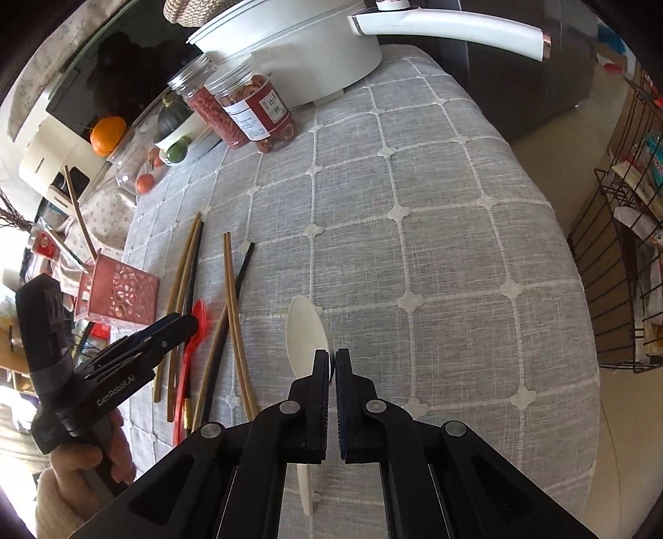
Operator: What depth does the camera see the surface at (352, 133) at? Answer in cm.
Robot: The surface at (352, 133) sits about 22.6 centimetres away.
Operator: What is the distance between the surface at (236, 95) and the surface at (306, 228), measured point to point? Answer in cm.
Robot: I'd say 16.0 centimetres.
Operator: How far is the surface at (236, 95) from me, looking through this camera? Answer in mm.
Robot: The surface at (236, 95) sits about 183 millimetres away.
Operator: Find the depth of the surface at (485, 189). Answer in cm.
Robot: Maybe 16.0 centimetres.
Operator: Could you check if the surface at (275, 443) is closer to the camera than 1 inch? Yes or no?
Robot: No
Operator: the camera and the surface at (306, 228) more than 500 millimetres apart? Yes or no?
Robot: No
